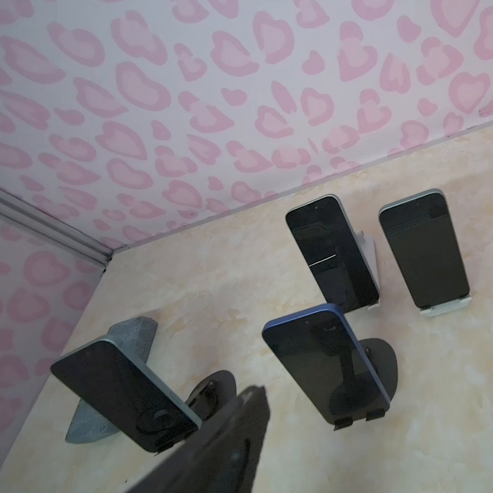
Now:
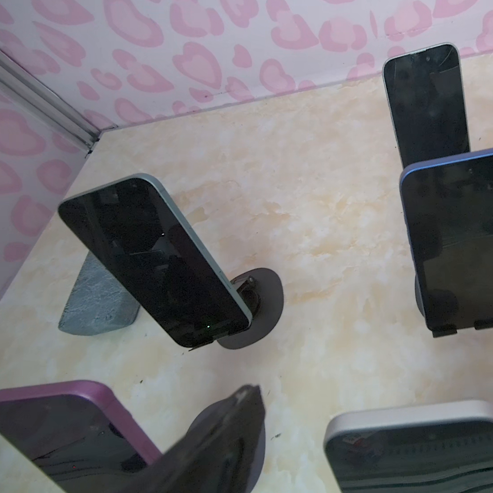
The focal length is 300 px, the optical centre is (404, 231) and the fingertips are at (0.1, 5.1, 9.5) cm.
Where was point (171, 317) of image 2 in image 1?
[137, 432]
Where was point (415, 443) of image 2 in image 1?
out of view
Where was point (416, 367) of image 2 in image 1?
[331, 454]
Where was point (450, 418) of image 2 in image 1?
out of view
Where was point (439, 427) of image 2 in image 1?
out of view
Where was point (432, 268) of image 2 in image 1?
[321, 377]
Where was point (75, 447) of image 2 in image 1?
out of view
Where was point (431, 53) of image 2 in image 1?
[318, 205]
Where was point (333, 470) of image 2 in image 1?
out of view
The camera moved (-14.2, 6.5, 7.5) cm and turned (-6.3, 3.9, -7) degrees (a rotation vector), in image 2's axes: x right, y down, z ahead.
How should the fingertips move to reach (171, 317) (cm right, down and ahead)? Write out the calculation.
Same point in image 1: (137, 432)
Lens distortion: small
Without the rotation = (137, 432) rotated by (6.3, -3.9, 7) degrees = (95, 364)
Disparity in x = 95 - 171 = -76 px
Pixels from centre = 95 - 404 = -309 px
Depth = (focal length * move right - pixels from centre * move ahead) / disparity = (300 * (-14.2) - (-309) * 7.5) / (-76) = (-4260 - (-2317.5)) / (-76) = -1942.5 / (-76) = 25.6 cm
Right of the camera: about -20.0 cm
Down from the camera: about 6.9 cm
From the fingertips = (right, down, depth) - fingertips = (-20.0, 6.9, 25.6) - (0.1, 5.1, 9.5) = (-20.1, 1.8, 16.1) cm
Is that point where the fingertips would close? no
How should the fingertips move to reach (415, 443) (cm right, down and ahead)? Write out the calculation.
Same point in image 1: out of view, so can't triangulate
Depth by eye: about 11.2 cm
Right of the camera: about 0.4 cm
Down from the camera: about 7.4 cm
From the fingertips = (right, down, depth) - fingertips = (0.4, 7.4, 11.2) - (0.1, 5.1, 9.5) = (0.3, 2.3, 1.7) cm
Is that point where the fingertips would close? no
